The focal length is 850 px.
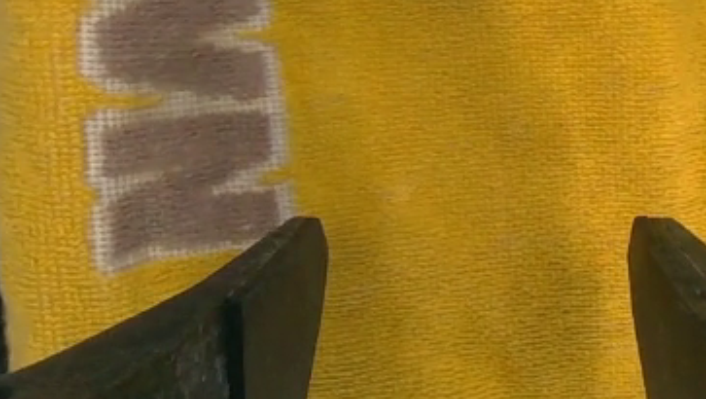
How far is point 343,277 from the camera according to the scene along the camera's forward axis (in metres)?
0.177

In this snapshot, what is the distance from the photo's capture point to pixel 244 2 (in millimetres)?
164

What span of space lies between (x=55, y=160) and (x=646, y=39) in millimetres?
115

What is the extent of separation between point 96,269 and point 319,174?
0.044m

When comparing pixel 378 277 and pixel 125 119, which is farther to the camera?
pixel 378 277

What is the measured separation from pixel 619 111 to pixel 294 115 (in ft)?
0.223

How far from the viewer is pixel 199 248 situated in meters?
0.167

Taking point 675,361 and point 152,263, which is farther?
point 152,263

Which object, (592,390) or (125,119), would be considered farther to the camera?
(592,390)

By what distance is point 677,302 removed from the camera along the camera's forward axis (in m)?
0.105

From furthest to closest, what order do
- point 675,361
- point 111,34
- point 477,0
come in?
point 477,0 → point 111,34 → point 675,361

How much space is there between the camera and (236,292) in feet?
0.363

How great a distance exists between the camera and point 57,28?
0.147m

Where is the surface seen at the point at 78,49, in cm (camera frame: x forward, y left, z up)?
(14.8, 4.4, 2.5)

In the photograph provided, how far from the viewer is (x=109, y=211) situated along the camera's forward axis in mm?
157

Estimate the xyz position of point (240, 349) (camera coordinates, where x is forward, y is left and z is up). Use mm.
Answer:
(107, 13, -18)

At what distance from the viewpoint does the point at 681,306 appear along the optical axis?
104 millimetres

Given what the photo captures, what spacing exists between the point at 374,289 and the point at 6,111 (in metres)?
0.075

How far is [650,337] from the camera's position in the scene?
0.130 metres

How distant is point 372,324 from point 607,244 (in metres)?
0.053

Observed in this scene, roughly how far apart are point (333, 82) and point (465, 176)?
1.31 inches

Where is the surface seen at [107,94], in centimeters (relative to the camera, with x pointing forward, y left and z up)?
(15.1, 4.0, 1.8)

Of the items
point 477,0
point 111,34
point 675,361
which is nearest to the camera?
point 675,361
